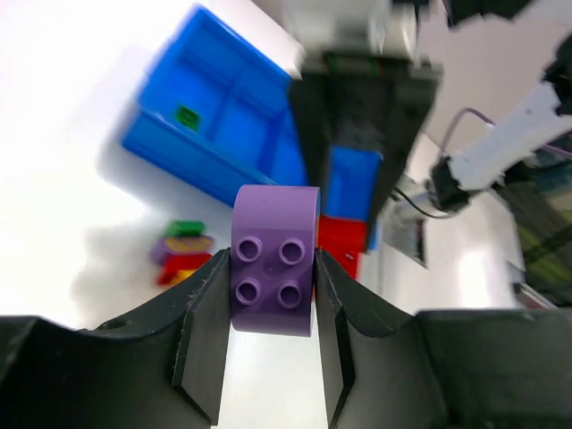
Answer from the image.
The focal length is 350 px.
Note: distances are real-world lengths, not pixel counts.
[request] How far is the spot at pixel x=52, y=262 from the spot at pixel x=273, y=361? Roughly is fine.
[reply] 0.26 m
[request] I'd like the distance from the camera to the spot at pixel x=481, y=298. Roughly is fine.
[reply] 0.79 m
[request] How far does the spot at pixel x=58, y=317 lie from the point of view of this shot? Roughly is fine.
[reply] 0.30 m
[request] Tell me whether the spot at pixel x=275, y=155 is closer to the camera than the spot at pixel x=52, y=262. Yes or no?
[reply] no
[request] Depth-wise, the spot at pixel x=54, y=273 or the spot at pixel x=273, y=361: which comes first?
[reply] the spot at pixel x=54, y=273
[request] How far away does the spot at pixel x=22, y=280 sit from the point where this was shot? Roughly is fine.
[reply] 0.30 m
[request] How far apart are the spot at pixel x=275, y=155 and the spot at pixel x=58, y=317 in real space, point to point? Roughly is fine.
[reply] 0.30 m
